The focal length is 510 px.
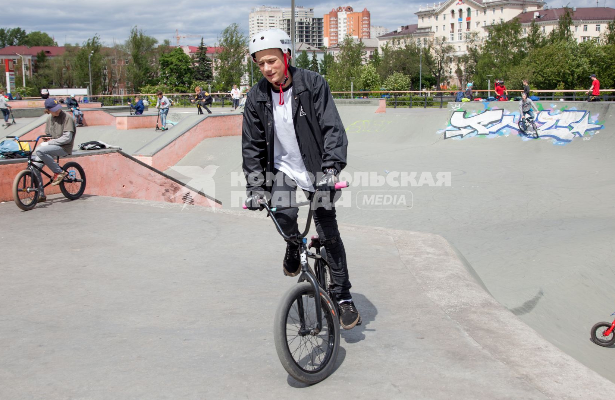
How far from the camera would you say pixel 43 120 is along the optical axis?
2321 centimetres

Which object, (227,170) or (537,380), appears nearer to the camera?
(537,380)

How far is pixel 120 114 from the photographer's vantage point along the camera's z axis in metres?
30.5

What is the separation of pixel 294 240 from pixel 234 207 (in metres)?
9.54

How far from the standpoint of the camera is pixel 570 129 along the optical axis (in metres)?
19.8

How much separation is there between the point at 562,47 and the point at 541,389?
64596 millimetres

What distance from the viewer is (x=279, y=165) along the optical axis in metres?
3.12

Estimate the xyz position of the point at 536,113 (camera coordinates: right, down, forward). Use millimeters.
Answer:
(9520, -3597, 21079)

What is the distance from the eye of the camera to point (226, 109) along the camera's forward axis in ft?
109

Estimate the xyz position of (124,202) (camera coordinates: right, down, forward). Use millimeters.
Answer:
(-2758, 35, 7658)

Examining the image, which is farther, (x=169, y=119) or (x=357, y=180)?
(x=169, y=119)

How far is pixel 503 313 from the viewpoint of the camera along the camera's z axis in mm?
3581

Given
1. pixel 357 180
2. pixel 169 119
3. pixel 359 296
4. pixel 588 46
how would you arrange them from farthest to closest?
pixel 588 46, pixel 169 119, pixel 357 180, pixel 359 296

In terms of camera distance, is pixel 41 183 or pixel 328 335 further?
pixel 41 183

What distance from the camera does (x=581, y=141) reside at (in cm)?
1884

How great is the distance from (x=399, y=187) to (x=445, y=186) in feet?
4.12

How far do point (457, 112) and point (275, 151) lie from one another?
70.1 feet

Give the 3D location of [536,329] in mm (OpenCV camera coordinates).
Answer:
(2204, 1249, 4921)

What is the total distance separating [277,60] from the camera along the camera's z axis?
9.31 ft

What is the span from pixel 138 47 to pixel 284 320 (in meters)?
79.0

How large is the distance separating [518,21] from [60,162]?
8185 cm

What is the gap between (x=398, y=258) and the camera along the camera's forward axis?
16.6 feet

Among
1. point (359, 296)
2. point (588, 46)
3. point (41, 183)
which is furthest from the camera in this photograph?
point (588, 46)
